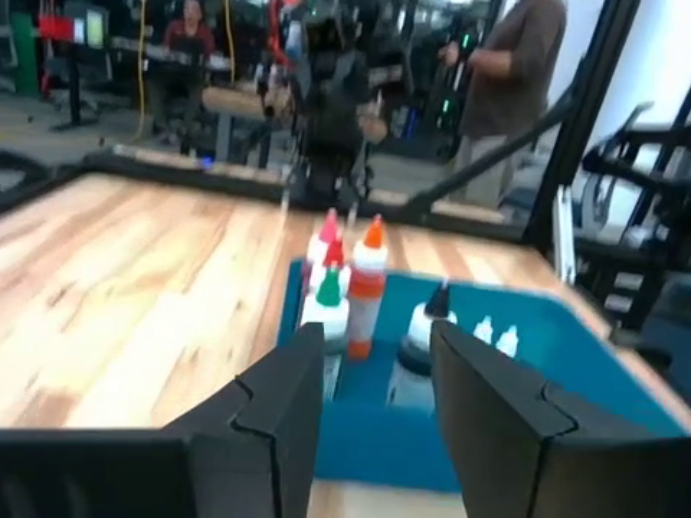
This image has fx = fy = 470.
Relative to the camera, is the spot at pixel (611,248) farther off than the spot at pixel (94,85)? no
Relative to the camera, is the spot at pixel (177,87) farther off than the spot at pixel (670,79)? yes
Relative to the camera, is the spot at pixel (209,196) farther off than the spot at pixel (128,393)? yes
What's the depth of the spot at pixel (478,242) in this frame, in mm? 784
